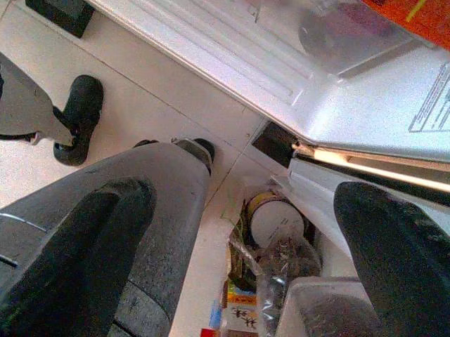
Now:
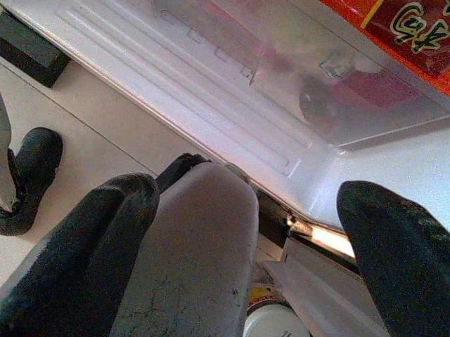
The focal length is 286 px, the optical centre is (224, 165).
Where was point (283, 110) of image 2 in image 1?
[286, 44]
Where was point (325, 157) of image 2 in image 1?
[325, 85]
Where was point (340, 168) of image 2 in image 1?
[338, 94]
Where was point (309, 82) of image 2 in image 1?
[305, 15]
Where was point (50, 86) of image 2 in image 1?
[81, 36]
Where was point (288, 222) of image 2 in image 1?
[293, 146]
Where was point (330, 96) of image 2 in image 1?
[324, 28]
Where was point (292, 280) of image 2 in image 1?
[292, 186]
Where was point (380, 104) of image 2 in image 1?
[362, 32]
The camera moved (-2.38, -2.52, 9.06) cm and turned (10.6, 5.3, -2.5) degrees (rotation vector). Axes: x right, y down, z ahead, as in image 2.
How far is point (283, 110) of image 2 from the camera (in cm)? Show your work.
Match in image 1: (286, 44)
Lens distortion: small
Corrected for the turn = (286, 44) rotated by (-10.6, -5.3, 2.5) degrees = (260, 106)
Parallax in x = 260 - 283 = -23 px
Pixels from centre = 260 - 224 = 36 px
Depth = (focal length × move right - pixels from centre × move ahead) / parallax = (286 × (-2.38) - 36 × 9.06) / (-23) = (-680.68 - 326.16) / (-23) = -1006.84 / (-23) = 43.8 cm
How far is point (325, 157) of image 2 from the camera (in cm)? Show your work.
Match in image 1: (325, 85)
Lens distortion: small
Corrected for the turn = (325, 85) rotated by (-10.6, -5.3, 2.5) degrees = (295, 145)
Parallax in x = 295 - 325 = -30 px
Pixels from centre = 295 - 224 = 71 px
Depth = (focal length × move right - pixels from centre × move ahead) / parallax = (286 × (-2.38) - 71 × 9.06) / (-30) = (-680.68 - 643.26) / (-30) = -1323.94 / (-30) = 44.1 cm
